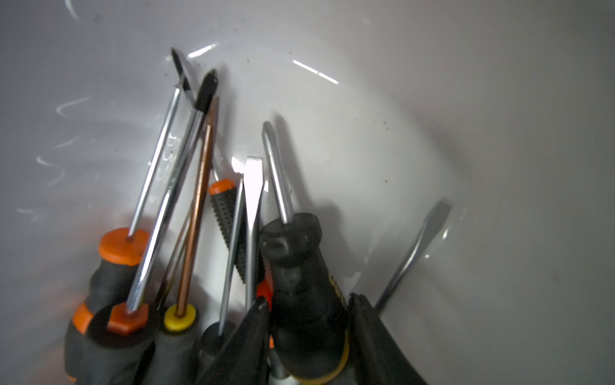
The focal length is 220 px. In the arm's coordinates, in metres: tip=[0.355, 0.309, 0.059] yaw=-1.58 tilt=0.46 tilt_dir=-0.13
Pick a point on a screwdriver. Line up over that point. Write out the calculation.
Screwdriver: at (122, 243)
Spot straight below the gripper: (309, 311)
Gap right in the picture ≈ -0.078 m
Gap up in the picture ≈ 0.028 m
Picture right, in the arm's axes = (cos(yaw), sin(yaw)) = (cos(-1.58), sin(-1.58)) = (-0.009, -1.000)
Picture up, in the arm's axes = (-sin(yaw), cos(yaw)) = (1.000, -0.009)
Move = gap right × picture right + gap up × picture up = -0.078 × (-0.009, -1.000) + 0.028 × (1.000, -0.009) = (0.029, 0.078) m
Goal = tip + move = (0.355, 0.309) + (0.029, 0.078) = (0.384, 0.387) m
Distance to move = √(0.029² + 0.078²) = 0.083 m
Lined up already (within 0.02 m)? 0.083 ≥ 0.02, so no
